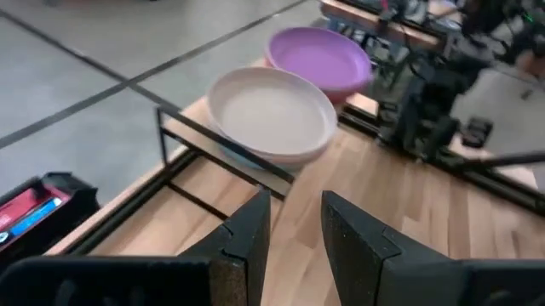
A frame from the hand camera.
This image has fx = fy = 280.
can u tell if the cream plate at 272,115 is left or right of gripper
Reply in plain English.
The lateral correction needed for the cream plate at 272,115 is to the left.
How far forward, along the gripper's axis, is the cream plate at 272,115 from the tips of the jaws? In cm, please. Reply in plain English.
Counting only the direction the gripper points, the cream plate at 272,115 is ahead of the jaw tips by 30.8 cm.
